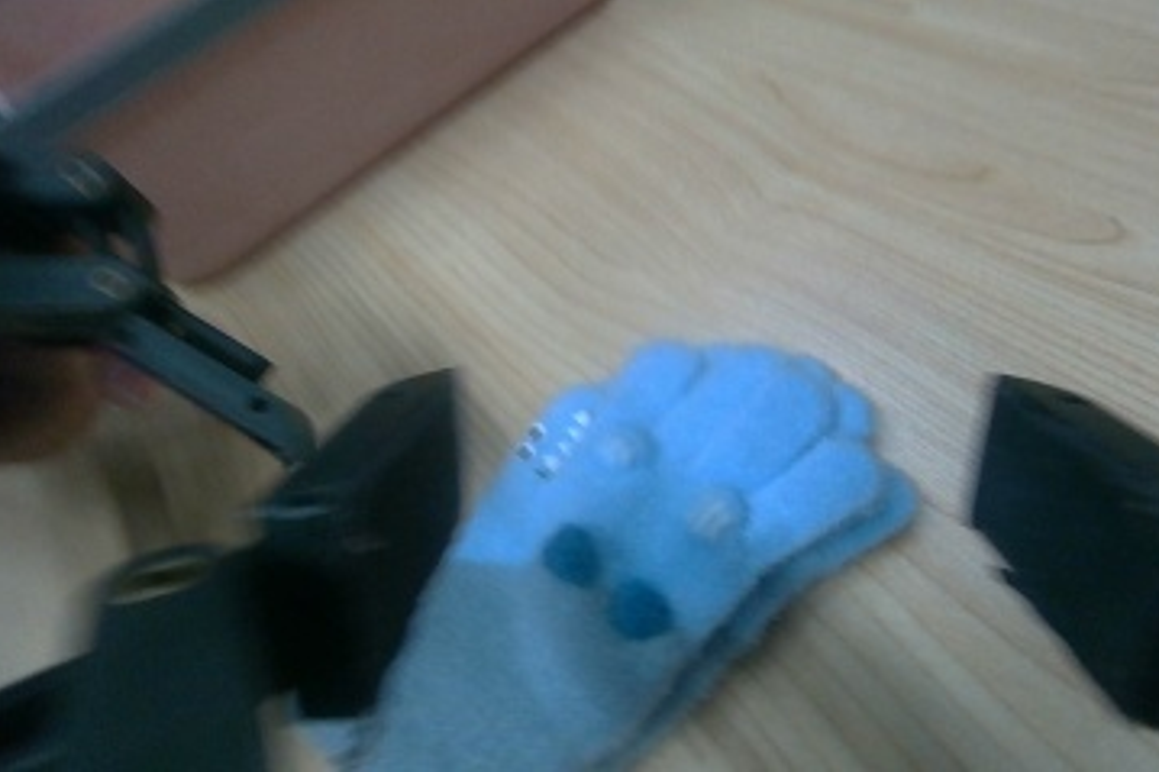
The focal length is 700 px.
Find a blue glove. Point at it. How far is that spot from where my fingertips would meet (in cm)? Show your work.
Where the fingertips would meet: at (703, 424), depth ≈ 11.2 cm
Blue glove: at (676, 531), depth ≈ 16.3 cm
Forward = object depth - fingertip depth = 16.3 - 11.2 = 5.1 cm
Right of the fingertips ≈ -0.2 cm
Down from the fingertips ≈ 2.8 cm
Distance = √(forward² + right² + down²) = √(5.1² + (-0.2)² + 2.8²) = 5.8 cm
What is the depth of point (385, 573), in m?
0.073
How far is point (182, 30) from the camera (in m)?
0.224
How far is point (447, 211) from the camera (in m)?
0.273
